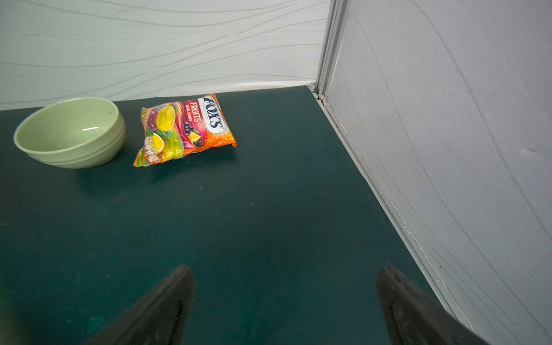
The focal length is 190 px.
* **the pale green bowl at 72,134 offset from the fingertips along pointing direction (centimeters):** 24
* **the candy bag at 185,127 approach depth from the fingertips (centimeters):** 26
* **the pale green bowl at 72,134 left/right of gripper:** left
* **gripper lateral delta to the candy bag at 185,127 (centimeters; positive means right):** -17
